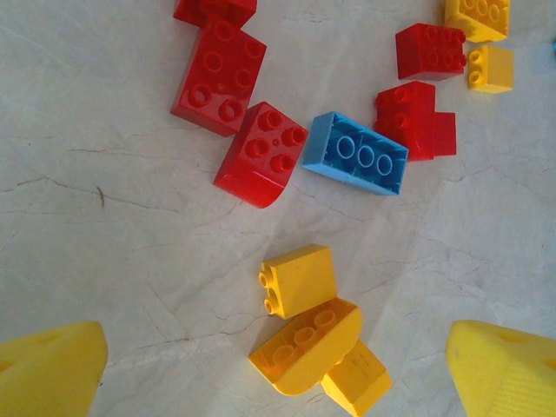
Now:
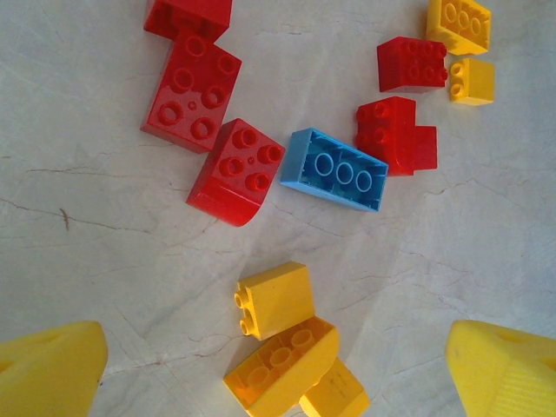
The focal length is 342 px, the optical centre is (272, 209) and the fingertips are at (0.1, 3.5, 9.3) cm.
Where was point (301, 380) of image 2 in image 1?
[325, 358]
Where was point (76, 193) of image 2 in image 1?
[111, 172]
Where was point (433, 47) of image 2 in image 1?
[451, 33]
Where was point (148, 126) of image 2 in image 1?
[178, 108]
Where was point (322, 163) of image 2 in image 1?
[344, 146]
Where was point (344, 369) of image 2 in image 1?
[366, 350]
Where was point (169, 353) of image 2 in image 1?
[197, 329]
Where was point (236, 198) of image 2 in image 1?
[261, 179]
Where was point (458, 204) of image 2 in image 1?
[477, 192]
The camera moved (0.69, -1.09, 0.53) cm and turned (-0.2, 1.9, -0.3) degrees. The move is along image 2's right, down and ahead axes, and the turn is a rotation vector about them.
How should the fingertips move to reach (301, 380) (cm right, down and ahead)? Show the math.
In image 1: (325, 358)
Lens distortion: small
Corrected for the turn = (325, 358) rotated by (0.2, -1.9, 0.3) degrees = (313, 356)
Parallax in y = 356 - 380 = -24 px
Pixels from centre = 356 - 209 = 147 px
Depth = (focal length × move down - pixels from centre × move ahead) / parallax = (342 × (-1.09) - 147 × 0.53) / (-24) = (-372.78 - 77.91) / (-24) = -450.69 / (-24) = 18.8 cm
Right of the camera = (x - centre x) × depth / focal length = (301 - 272) × 18.8 / 342 = 1.6 cm
Down from the camera = (y - centre y) × depth / focal length = (380 - 209) × 18.8 / 342 = 9.4 cm
Offset = (right, down, depth) - fingertips = (1.6, 9.4, 18.8) - (0.1, 3.5, 9.3) = (1.5, 5.9, 9.5) cm
Would closing now pinch that exact spot? no
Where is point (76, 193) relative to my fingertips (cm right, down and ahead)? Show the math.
In image 1: (111, 172)
Lens distortion: small
Corrected for the turn = (111, 172) rotated by (0.2, -1.9, 0.3) degrees = (97, 169)
Parallax in y = 169 - 193 = -24 px
Pixels from centre = 169 - 209 = -40 px
Depth = (focal length × move down - pixels from centre × move ahead) / parallax = (342 × (-1.09) - (-40) × 0.53) / (-24) = (-372.78 - (-21.2)) / (-24) = -351.58 / (-24) = 14.6 cm
Right of the camera ≈ -8.5 cm
Down from the camera ≈ -0.7 cm
Offset = (right, down, depth) - fingertips = (-8.5, -0.7, 14.6) - (0.1, 3.5, 9.3) = (-8.6, -4.2, 5.3) cm
Would closing now pinch that exact spot? no
